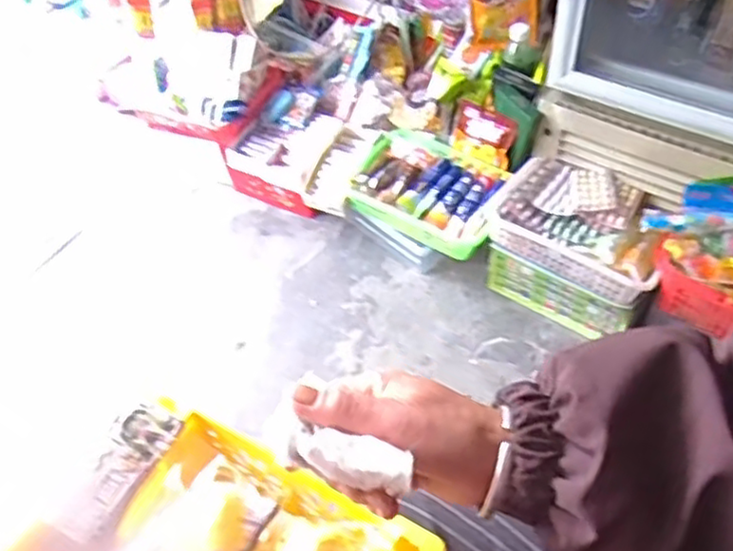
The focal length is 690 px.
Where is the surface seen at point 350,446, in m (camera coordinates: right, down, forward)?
(-0.008, 0.085, 0.345)

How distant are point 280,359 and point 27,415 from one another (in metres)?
0.40

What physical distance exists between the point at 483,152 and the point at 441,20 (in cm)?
30.4

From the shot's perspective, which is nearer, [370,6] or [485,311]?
[485,311]

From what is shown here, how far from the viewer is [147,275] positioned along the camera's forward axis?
124.3cm

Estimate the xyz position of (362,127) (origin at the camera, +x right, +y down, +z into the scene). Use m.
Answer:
(-0.008, -0.273, 1.286)

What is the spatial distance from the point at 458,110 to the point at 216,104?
0.43m

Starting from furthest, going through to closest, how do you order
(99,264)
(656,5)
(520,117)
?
(99,264) > (520,117) > (656,5)

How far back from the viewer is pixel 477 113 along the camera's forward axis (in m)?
1.16

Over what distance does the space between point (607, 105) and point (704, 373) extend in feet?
2.63

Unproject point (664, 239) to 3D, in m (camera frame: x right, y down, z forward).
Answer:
(0.420, -0.050, 0.981)

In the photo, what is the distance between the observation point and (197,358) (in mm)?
1165

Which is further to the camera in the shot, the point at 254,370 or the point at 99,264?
the point at 99,264

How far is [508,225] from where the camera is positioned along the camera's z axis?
1.06 meters

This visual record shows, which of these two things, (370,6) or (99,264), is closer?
(99,264)

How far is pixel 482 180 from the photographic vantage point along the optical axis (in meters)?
1.16

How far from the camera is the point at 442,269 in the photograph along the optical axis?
47.11 inches

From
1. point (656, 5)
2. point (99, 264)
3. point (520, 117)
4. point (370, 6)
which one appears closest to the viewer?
point (656, 5)

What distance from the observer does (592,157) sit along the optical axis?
1097 millimetres

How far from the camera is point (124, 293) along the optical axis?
1.22m

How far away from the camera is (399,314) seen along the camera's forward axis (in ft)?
3.79

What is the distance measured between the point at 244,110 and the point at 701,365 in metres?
1.04

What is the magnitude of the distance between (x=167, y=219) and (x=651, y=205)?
859 mm
